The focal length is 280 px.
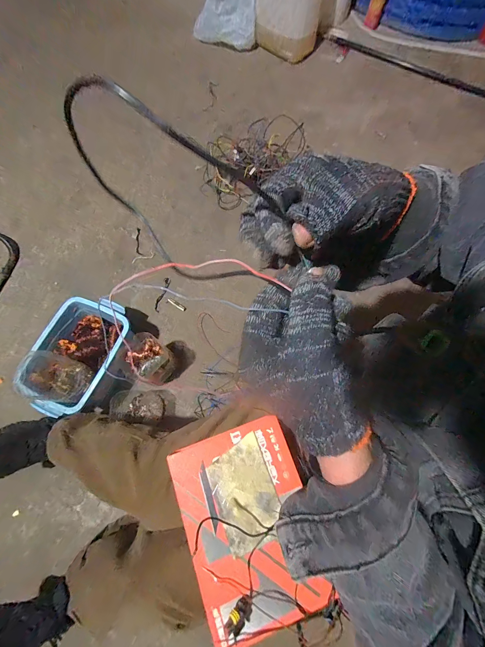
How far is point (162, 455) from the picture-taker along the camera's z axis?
1.404 feet

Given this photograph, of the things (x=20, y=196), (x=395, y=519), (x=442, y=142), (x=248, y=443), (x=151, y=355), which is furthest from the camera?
(x=442, y=142)

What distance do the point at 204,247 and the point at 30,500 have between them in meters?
0.865

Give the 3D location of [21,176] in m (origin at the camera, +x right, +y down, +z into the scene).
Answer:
(-0.754, -0.503, 0.941)

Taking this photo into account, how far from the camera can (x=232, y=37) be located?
1.132 m

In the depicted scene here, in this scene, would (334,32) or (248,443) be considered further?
(334,32)

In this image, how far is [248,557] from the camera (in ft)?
1.052

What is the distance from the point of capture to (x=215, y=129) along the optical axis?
1061 mm

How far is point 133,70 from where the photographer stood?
1090mm

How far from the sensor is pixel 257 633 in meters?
0.294

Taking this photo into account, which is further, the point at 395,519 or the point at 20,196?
the point at 20,196

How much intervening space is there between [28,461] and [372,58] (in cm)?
178.5

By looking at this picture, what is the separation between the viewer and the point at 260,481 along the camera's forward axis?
34.5cm

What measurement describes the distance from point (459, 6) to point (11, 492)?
7.878ft

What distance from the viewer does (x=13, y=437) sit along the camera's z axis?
23.66 inches

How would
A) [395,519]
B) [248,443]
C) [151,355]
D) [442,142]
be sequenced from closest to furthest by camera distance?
[395,519], [248,443], [151,355], [442,142]

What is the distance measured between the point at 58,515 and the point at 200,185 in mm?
1076

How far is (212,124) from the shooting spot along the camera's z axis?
1055 millimetres

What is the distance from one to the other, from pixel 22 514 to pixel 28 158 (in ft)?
3.566

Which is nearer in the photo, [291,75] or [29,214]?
[29,214]

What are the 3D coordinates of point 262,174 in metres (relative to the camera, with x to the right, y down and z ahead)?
(0.065, -0.494, 0.910)

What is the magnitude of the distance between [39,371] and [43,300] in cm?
38.9

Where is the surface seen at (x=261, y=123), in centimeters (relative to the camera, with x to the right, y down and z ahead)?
(6.5, -67.9, 93.7)
